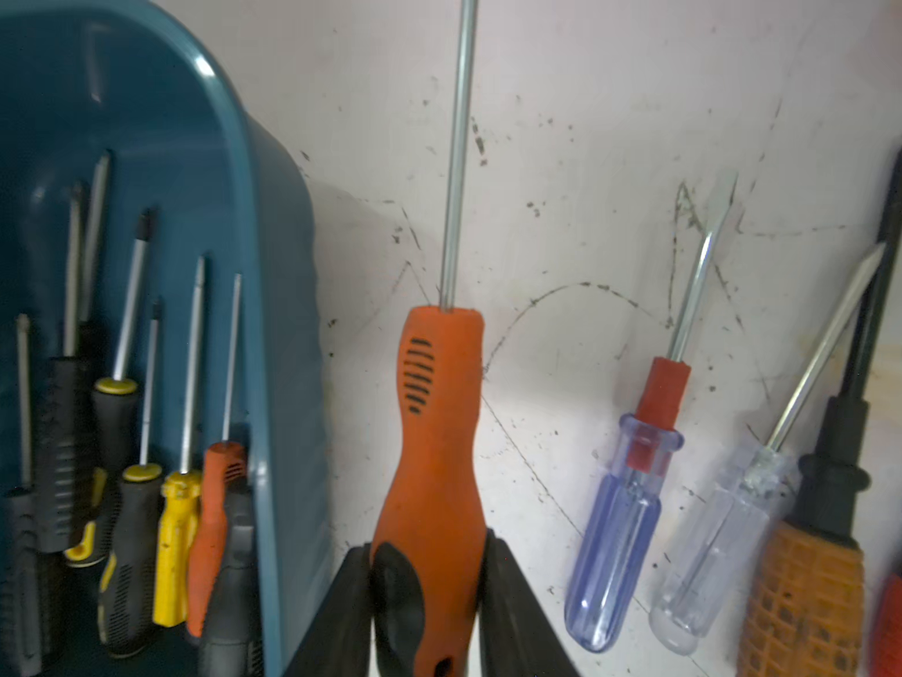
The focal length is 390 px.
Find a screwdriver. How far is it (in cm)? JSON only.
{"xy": [629, 506], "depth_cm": 13.8}
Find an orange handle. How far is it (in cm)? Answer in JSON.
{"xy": [432, 533], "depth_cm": 7.8}
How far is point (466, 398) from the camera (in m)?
0.079
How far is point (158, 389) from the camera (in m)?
0.181
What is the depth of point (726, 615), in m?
0.143
